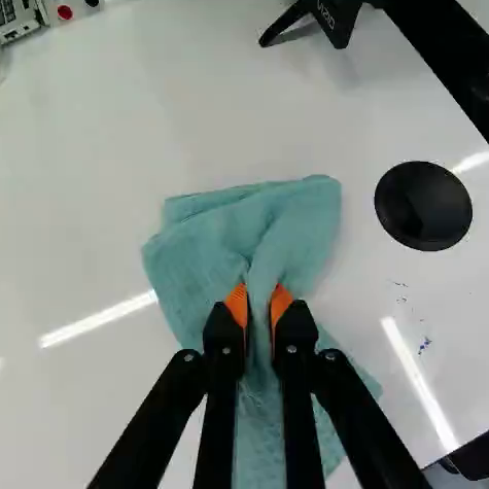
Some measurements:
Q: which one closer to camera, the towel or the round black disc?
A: towel
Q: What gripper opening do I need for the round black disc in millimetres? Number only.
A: 89
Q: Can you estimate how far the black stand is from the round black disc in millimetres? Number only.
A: 191
